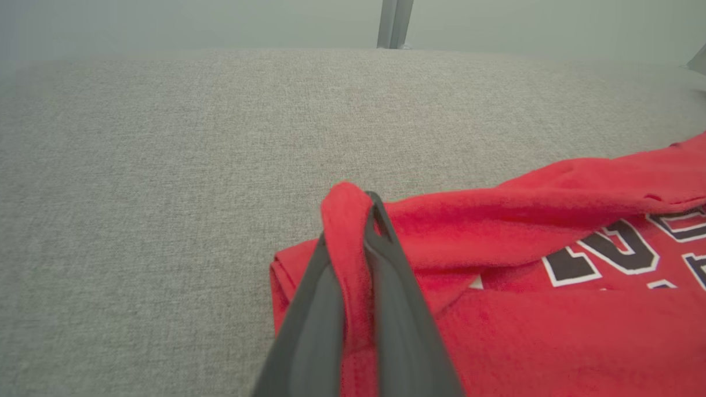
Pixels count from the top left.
For this photo, is the spot at (211, 37) or the spot at (76, 137) closer to the camera?
A. the spot at (211, 37) B. the spot at (76, 137)

B

Distance of the spot at (111, 354) from the lens?
A. 23.5 centimeters B. 11.7 centimeters

B

Between the spot at (169, 138) and the spot at (40, 77), which is further from where the shot was taken?
A. the spot at (169, 138) B. the spot at (40, 77)

B

If you measured straight from the spot at (169, 138) to the spot at (111, 354) with a ruler, what would you get?
A. 13.8 centimeters B. 8.5 centimeters

A

Work out how far the spot at (266, 244) is from the camera's viewpoint.
A. 7.7 centimeters B. 15.1 centimeters C. 3.9 centimeters D. 2.0 centimeters

B

